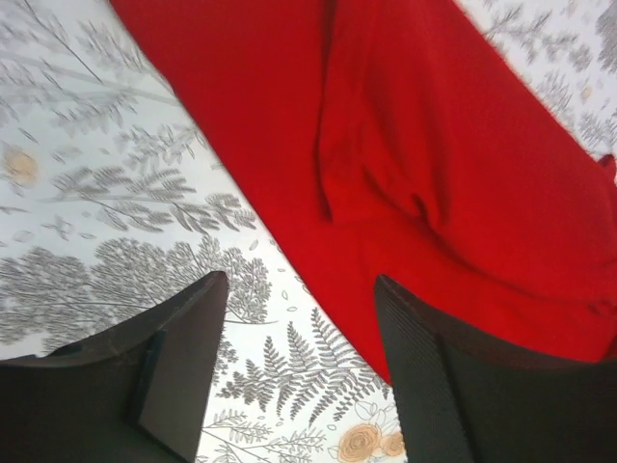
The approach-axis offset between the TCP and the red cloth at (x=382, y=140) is one hundred thirteen millimetres.
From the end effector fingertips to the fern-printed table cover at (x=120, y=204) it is one hundred fifteen millimetres.
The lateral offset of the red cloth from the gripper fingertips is fifty-one millimetres to the right.
